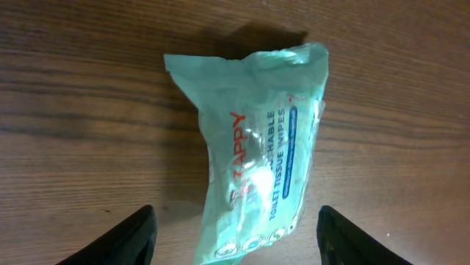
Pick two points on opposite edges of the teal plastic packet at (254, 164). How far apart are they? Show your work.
Physical size ≈ 9.2 cm
Edge pixels: (246, 58), (261, 246)
Size in the image = √((261 − 246)² + (246 − 58)²) = 189 px
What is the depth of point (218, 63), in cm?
10.7
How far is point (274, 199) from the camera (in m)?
0.111
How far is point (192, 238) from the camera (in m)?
0.159
